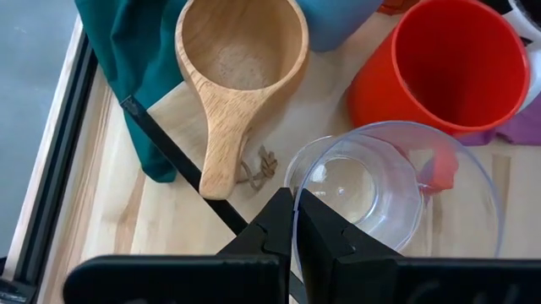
3D distance between the wooden cup at pixel x=241, y=46 and the green cloth at pixel x=127, y=51	219 mm
the wooden cup at pixel x=241, y=46 camera range	224 mm
shallower of the red mug at pixel x=444, y=62 and the green cloth at pixel x=127, y=51	the red mug
point-to-point distance point x=87, y=241–the red mug at pixel x=444, y=62	413 mm
depth of point x=399, y=226	142 mm
point x=286, y=89 vs point x=512, y=235 nearer	point x=286, y=89
